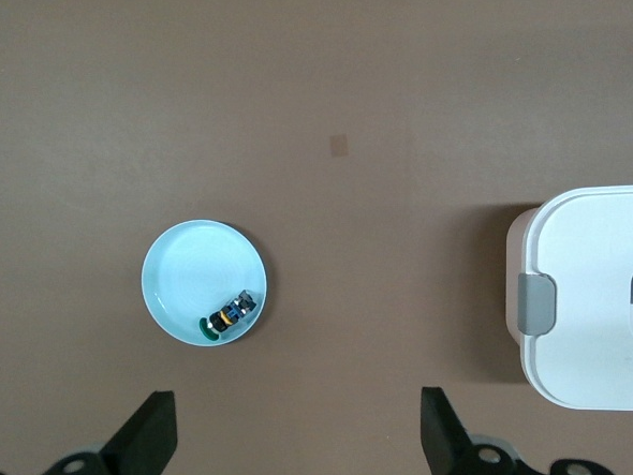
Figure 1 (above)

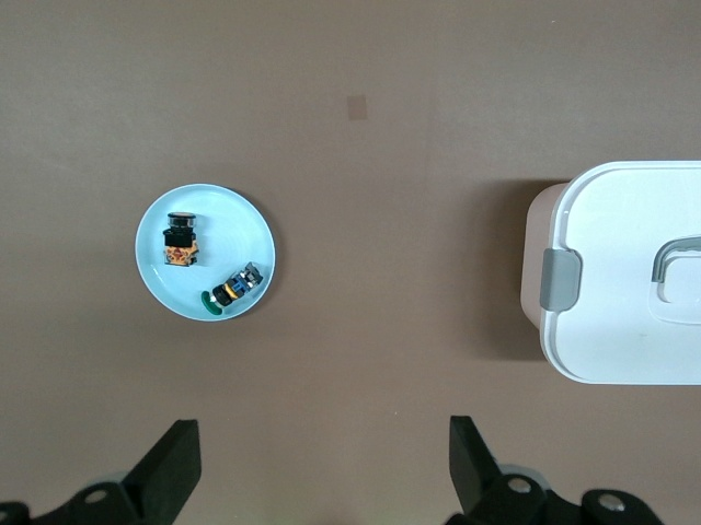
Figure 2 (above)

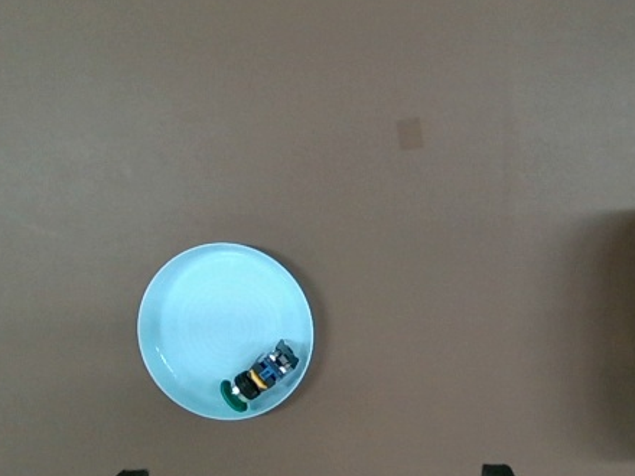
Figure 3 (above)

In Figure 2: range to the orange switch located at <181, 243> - 547 millimetres
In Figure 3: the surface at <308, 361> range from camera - 562 millimetres
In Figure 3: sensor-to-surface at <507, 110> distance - 545 millimetres
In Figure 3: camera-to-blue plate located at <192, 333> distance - 598 millimetres
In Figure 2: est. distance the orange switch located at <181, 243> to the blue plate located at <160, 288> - 80 millimetres
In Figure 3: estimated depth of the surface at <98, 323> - 616 millimetres
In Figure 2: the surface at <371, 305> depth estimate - 595 millimetres
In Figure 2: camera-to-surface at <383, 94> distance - 540 millimetres
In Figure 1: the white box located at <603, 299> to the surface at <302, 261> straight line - 368 millimetres
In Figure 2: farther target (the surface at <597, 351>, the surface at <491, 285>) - the surface at <491, 285>
